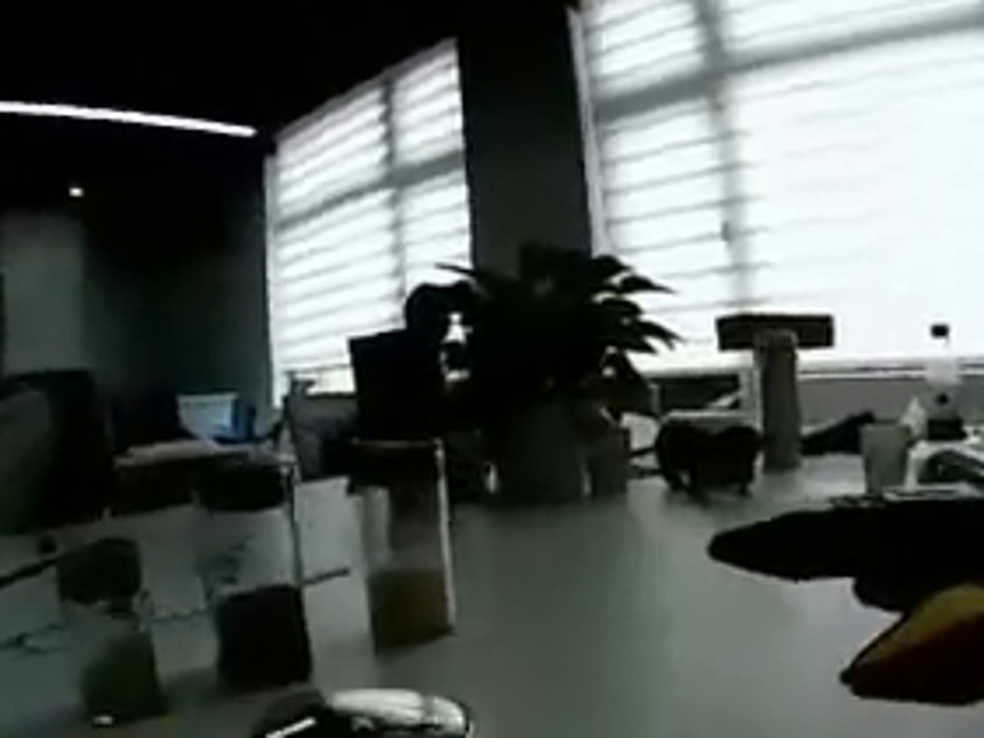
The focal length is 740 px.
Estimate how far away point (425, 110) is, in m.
3.335
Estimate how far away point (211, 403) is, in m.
3.557
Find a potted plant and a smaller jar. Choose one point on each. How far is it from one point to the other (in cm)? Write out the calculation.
Potted plant: at (555, 327), depth ~ 98.3 cm
Smaller jar: at (250, 543), depth ~ 36.3 cm
Gap across the image ~ 32.7 cm
Depth gap = 98.3 - 36.3 = 62.0 cm
Total distance = sqrt(gap across the image**2 + depth gap**2) = sqrt(32.7**2 + 62.0**2) = 70.1 cm
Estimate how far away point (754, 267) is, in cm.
233.4
